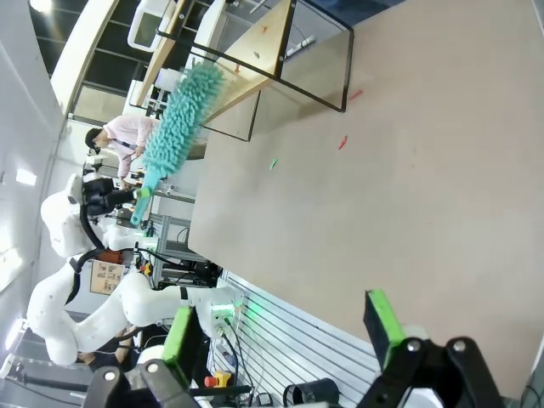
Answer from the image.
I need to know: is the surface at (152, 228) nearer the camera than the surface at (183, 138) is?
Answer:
no
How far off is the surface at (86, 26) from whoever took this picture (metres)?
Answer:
4.38
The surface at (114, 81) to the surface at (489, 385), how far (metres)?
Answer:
6.62
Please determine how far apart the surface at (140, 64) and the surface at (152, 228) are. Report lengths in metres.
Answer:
4.47
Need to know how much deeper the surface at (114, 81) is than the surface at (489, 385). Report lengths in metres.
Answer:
5.13
